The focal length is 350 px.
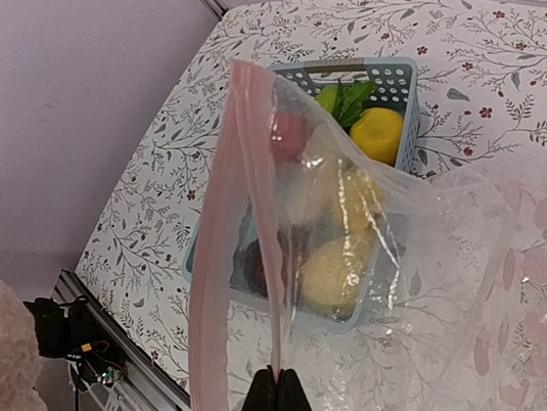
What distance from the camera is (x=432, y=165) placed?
36.9cm

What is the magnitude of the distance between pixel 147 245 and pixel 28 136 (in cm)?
32.5

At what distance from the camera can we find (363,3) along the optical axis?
53.5 centimetres

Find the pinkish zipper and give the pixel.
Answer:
(216,236)

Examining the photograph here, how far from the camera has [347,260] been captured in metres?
0.321

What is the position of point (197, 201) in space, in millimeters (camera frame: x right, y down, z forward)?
(-117, -5, 531)

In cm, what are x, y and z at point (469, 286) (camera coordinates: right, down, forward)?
(18.9, 7.8, 29.4)

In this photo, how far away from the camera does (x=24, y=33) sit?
472mm

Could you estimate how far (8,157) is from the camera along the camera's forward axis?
0.519 meters

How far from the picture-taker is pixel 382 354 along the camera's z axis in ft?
0.989

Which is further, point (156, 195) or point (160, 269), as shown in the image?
point (156, 195)

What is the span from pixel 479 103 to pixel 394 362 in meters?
0.314

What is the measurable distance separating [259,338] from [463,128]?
33.9 cm

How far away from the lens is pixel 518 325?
0.258 metres

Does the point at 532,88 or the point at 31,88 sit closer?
the point at 532,88

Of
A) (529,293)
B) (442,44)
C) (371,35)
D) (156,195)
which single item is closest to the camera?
(529,293)

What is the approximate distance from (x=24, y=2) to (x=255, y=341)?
68.6cm

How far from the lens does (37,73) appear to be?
519 millimetres
